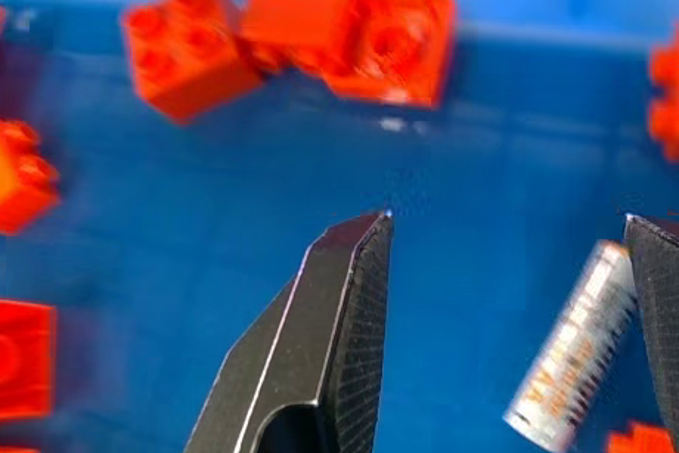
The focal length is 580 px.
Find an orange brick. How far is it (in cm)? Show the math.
Position in the image: (6, 180)
Opposite edges: (8, 123), (8, 233)
Size in pixels = 233 − 123 = 110 px
Physical size ≈ 3.8 cm
Depth = focal length × physical size ÷ size in pixels = 580 × 3.8 ÷ 110 = 20.0 cm
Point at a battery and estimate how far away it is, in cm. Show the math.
Position in the image: (557, 391)
Opposite edges: (552, 331), (610, 361)
Size in pixels = √((610 − 552)² + (361 − 331)²) = 65 px
Physical size ≈ 1.4 cm
Depth = focal length × physical size ÷ size in pixels = 580 × 1.4 ÷ 65 = 12.5 cm
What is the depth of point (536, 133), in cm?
15.9
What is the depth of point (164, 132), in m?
0.190
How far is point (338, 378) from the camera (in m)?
0.064
